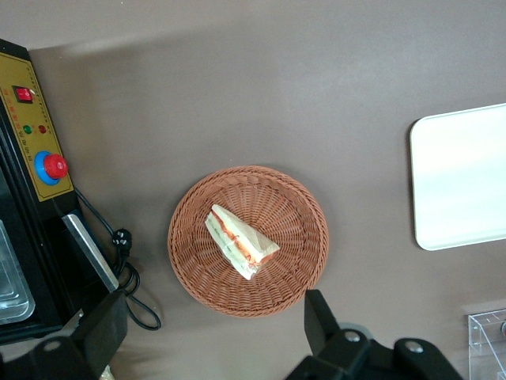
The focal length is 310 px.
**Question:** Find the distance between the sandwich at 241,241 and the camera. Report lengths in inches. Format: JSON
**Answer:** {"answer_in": 20.0}

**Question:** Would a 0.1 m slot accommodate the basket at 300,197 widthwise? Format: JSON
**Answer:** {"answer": false}

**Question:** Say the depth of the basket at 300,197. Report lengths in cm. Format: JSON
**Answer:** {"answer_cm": 54.3}

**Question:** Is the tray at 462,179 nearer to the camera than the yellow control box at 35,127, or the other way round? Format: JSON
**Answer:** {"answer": "yellow control box"}

